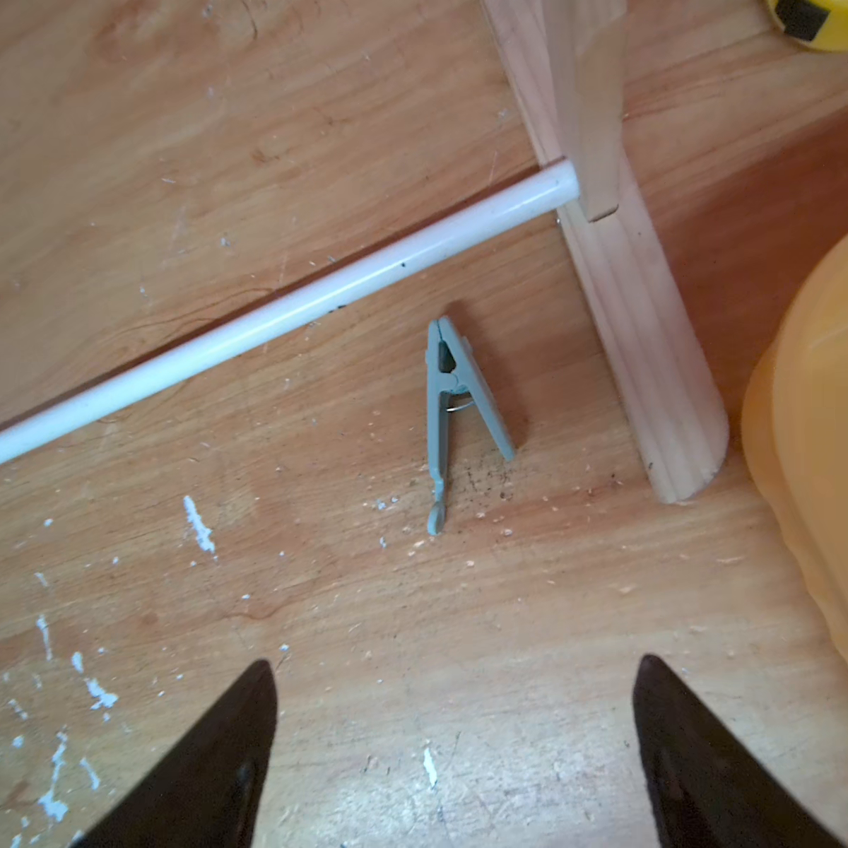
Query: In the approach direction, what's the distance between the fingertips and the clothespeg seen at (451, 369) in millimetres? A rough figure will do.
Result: 117 millimetres
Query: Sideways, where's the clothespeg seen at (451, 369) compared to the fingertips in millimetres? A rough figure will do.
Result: 4 millimetres left
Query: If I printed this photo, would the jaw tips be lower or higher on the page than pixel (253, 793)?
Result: higher
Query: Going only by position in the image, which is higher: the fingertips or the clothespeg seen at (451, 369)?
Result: the clothespeg seen at (451, 369)
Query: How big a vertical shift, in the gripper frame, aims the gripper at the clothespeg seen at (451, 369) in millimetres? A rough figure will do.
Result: 17 millimetres up
